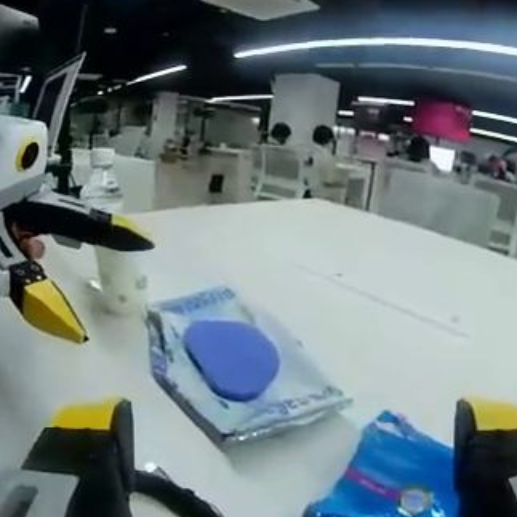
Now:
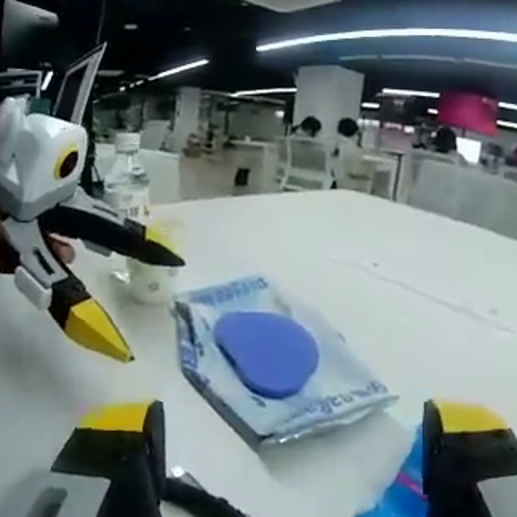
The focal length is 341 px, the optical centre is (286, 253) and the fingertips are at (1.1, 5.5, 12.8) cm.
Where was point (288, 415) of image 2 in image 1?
[248, 416]
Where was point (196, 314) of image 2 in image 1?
[166, 322]
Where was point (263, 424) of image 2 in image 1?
[226, 424]
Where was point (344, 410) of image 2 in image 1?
[300, 412]
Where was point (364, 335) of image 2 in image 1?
[323, 342]
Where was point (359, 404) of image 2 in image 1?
[314, 406]
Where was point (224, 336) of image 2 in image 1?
[193, 343]
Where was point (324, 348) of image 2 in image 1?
[284, 355]
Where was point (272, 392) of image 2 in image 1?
[235, 395]
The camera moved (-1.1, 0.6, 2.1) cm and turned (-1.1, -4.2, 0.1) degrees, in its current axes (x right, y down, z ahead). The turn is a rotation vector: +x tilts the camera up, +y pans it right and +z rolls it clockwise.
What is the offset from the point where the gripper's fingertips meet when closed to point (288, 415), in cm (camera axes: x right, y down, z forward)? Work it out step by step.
Match in image 1: (248, 416)
Lens distortion: too large to triangulate
Depth ~ 20.5 cm
Right of the camera ~ 0.1 cm
Down from the camera ~ 10.6 cm
From the fingertips = (right, down, depth) - fingertips = (0.1, 10.6, 20.5) - (1.1, 5.5, 12.8) = (-1.0, 5.1, 7.7) cm
Is that point where the fingertips would close? no
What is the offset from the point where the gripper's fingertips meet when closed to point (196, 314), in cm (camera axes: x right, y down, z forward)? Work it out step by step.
Match in image 1: (166, 322)
Lens distortion: small
Without the rotation = (166, 322) rotated by (1.1, 4.2, -0.1) degrees = (194, 314)
Shift in x = 194 - 196 = -2 px, too small to triangulate
Depth ~ 30.2 cm
Right of the camera ~ -8.3 cm
Down from the camera ~ 5.6 cm
From the fingertips = (right, down, depth) - fingertips = (-8.3, 5.6, 30.2) - (1.1, 5.5, 12.8) = (-9.4, 0.1, 17.4) cm
Is that point where the fingertips would close? no
